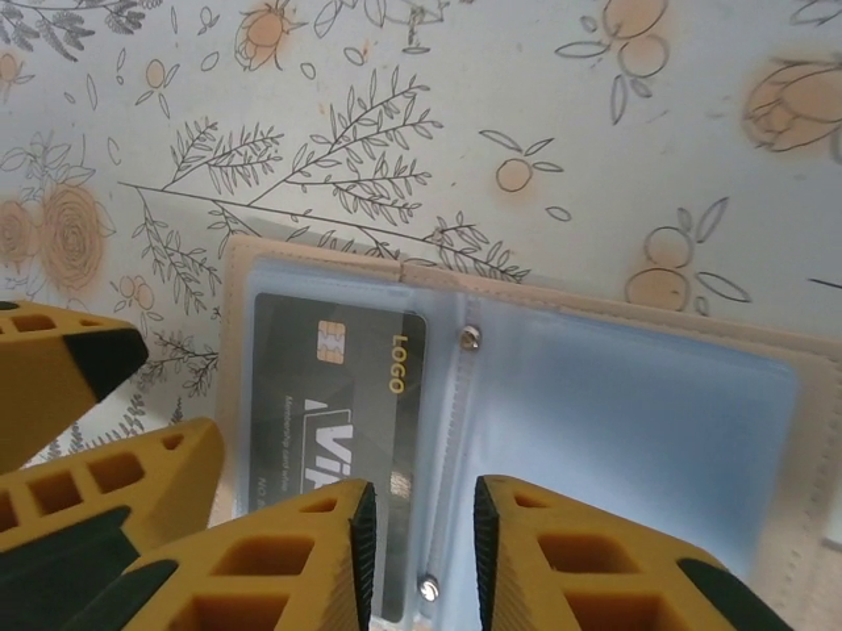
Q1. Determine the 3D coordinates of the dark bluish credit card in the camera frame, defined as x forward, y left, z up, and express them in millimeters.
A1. (141, 23, -15)

